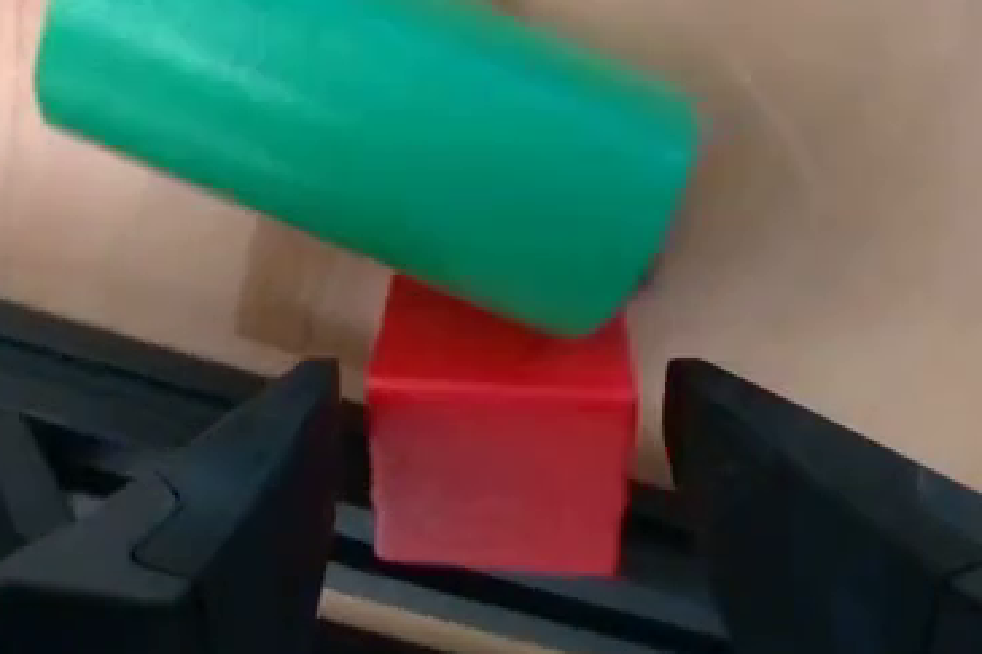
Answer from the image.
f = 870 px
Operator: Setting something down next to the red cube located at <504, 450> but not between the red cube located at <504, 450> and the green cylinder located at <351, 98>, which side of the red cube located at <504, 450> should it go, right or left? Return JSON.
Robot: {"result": "right"}
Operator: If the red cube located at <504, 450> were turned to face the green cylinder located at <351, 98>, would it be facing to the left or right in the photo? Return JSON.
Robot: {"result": "left"}
